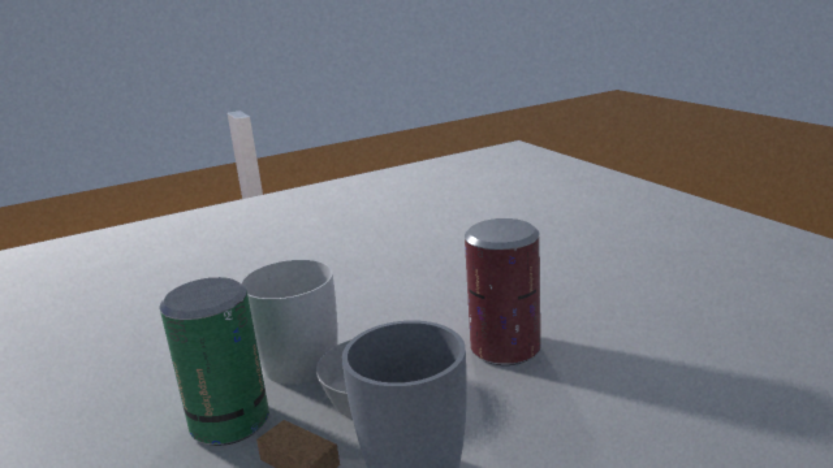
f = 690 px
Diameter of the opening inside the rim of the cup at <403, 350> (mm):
75
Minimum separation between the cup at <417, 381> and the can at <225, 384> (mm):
102
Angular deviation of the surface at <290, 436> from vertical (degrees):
90
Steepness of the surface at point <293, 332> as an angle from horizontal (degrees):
87
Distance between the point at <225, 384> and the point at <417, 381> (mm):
182
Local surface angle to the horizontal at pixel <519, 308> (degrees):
90
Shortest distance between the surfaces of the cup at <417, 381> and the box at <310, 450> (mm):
26
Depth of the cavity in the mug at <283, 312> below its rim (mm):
88
